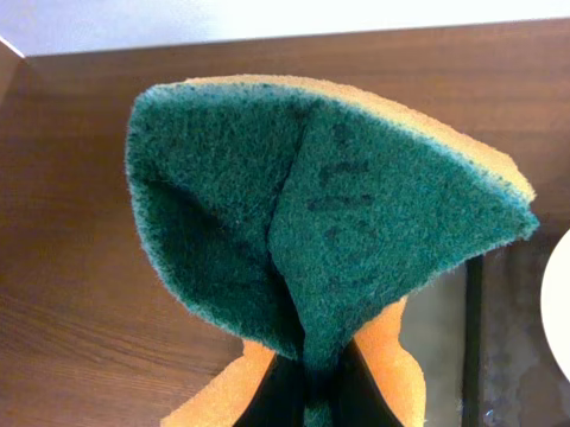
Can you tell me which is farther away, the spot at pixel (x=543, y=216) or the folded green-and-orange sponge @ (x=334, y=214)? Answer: The spot at pixel (x=543, y=216).
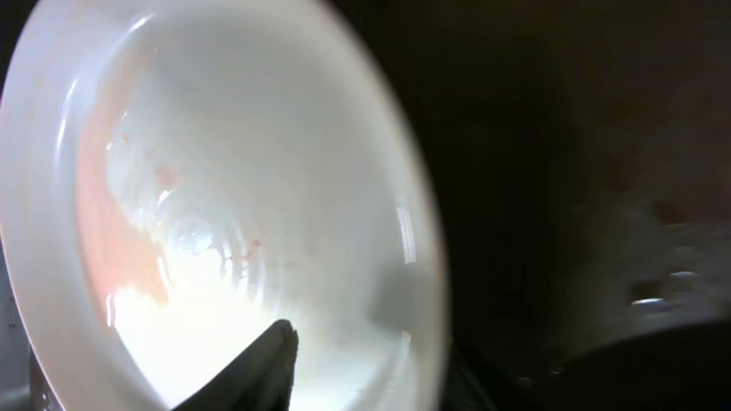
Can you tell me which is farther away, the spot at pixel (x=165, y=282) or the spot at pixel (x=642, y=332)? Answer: The spot at pixel (x=165, y=282).
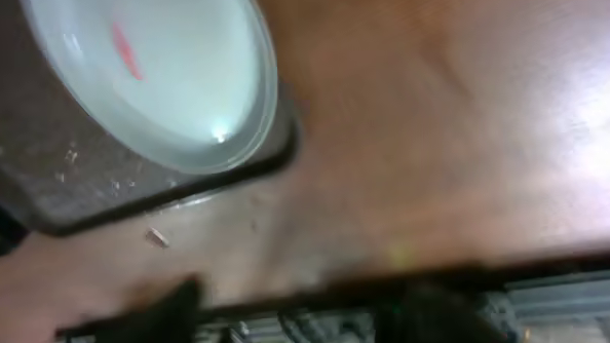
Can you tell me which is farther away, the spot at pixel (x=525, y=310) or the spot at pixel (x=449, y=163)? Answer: The spot at pixel (x=525, y=310).
